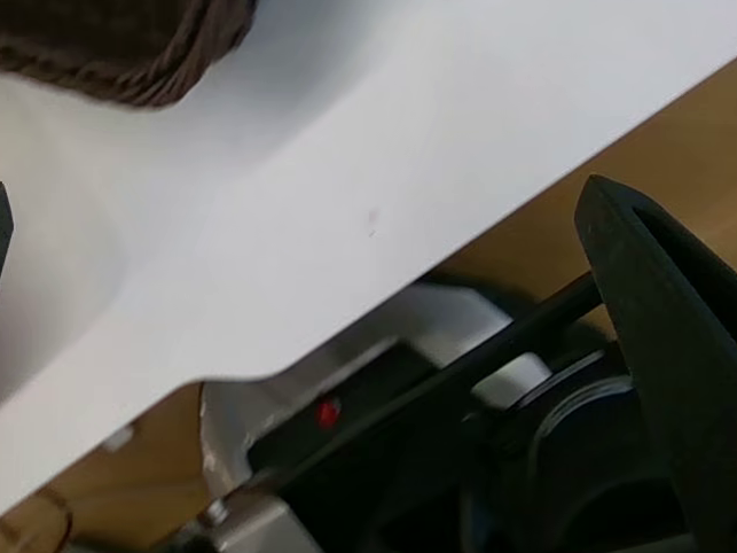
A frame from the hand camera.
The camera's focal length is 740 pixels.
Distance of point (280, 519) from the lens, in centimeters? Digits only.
38.3

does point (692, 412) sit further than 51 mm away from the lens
Yep.

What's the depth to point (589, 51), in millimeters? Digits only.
327

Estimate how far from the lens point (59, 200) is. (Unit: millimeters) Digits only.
392

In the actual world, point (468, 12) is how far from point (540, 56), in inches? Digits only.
1.4

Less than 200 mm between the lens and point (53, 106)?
Nope.

